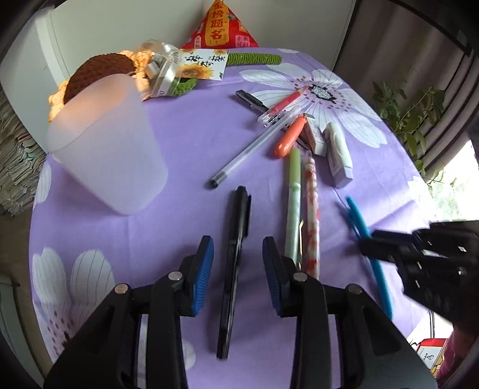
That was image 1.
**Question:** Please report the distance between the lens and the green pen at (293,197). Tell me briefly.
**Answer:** Estimated at 15.3 centimeters.

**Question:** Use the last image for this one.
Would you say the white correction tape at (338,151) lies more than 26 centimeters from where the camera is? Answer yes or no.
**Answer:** no

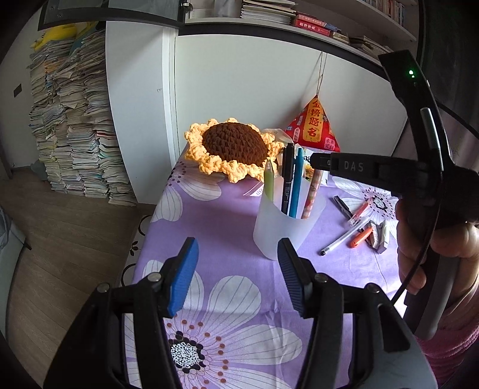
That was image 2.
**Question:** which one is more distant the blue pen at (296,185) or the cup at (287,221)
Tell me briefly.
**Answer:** The blue pen, I'd say.

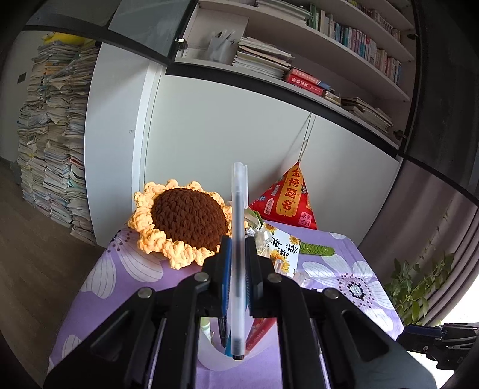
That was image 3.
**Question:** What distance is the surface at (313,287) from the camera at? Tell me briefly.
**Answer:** 29.0 centimeters from the camera.

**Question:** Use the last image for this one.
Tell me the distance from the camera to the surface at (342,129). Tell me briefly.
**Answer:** 55.6 centimeters or so.

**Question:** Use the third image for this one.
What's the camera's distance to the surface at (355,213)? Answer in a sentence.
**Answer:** I'd say 72.4 centimeters.

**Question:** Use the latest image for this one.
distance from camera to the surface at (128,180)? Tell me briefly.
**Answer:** 53.4 centimeters from the camera.

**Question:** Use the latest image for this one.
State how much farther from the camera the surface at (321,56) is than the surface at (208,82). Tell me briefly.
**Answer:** Looks like 12.1 centimeters.

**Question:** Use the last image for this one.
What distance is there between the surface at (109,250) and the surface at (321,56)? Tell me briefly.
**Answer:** Approximately 99.5 centimeters.

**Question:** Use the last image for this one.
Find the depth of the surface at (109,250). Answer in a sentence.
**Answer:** That's 23.0 centimeters.

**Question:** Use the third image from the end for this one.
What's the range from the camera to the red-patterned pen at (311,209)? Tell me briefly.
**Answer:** 14.7 centimeters, roughly.

